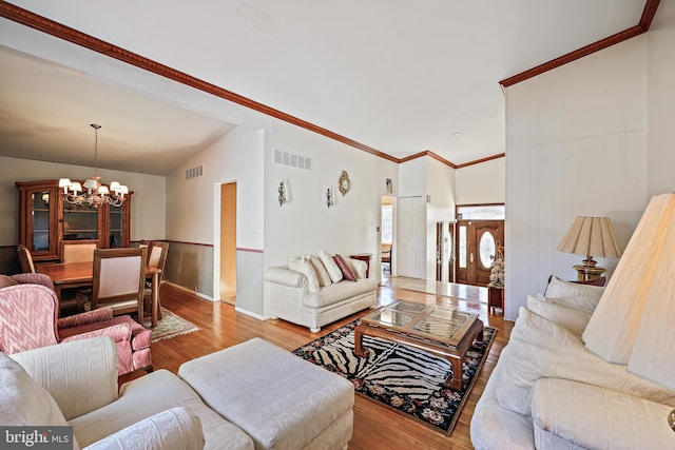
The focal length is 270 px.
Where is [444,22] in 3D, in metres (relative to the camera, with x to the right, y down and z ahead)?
(0.91, -1.71, 2.30)

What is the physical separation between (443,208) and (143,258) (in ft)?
20.5

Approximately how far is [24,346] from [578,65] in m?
5.28

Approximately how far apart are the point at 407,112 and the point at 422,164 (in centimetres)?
242

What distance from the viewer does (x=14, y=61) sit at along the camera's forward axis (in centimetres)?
241

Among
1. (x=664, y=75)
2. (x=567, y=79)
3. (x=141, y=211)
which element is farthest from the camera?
(x=141, y=211)

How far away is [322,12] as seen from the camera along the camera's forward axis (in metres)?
2.15

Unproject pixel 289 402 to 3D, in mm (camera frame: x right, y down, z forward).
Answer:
(-231, 854, 1309)

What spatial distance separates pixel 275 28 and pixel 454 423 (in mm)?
3281

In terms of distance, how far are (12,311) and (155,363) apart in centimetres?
130

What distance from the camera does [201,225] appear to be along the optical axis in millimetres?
4930

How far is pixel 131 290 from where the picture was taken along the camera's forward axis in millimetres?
2920

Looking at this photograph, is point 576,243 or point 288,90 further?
point 288,90

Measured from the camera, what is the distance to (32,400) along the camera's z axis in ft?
2.56

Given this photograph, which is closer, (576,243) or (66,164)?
(576,243)

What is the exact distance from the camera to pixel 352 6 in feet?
6.89

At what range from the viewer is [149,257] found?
3.88 metres

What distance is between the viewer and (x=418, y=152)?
620 centimetres

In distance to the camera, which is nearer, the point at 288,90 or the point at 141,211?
the point at 288,90

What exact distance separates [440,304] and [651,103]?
10.7 ft

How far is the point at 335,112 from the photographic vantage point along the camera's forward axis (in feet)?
13.1

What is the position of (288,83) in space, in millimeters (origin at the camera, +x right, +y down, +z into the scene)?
(-574, -1654, 3178)

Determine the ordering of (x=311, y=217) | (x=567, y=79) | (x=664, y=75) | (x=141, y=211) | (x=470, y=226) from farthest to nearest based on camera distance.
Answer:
1. (x=470, y=226)
2. (x=141, y=211)
3. (x=311, y=217)
4. (x=567, y=79)
5. (x=664, y=75)
